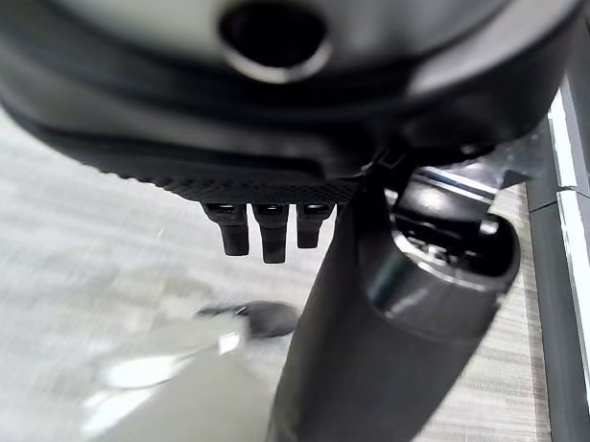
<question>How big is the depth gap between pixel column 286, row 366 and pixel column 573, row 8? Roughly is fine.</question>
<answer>6 cm</answer>
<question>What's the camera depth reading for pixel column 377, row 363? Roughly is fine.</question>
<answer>6 cm</answer>
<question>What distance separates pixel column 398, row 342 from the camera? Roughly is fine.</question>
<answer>6 cm</answer>
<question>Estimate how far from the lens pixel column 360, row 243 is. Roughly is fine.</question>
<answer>6 cm</answer>
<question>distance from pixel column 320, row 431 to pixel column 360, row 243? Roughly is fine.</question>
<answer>6 cm</answer>
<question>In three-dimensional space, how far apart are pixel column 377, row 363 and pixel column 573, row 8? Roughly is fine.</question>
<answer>7 cm</answer>
